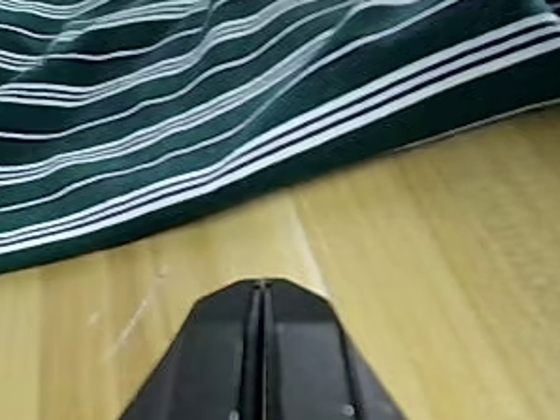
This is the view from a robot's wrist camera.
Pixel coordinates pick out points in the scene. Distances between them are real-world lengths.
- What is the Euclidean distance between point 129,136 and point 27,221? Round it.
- Around 2 in.
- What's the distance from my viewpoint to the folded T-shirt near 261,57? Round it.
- Around 8 in.
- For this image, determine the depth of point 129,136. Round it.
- Around 8 in.
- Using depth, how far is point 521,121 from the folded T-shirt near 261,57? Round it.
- Around 4 in.
